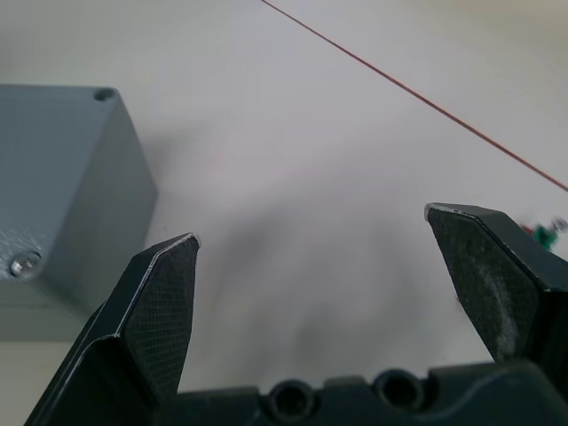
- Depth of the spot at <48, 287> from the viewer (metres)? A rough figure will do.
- 0.09 m
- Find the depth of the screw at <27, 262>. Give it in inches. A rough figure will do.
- 3 in
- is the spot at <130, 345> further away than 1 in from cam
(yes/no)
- Yes
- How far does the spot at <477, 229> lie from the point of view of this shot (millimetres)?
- 77 mm
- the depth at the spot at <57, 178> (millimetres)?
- 102 mm
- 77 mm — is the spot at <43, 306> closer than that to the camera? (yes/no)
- No
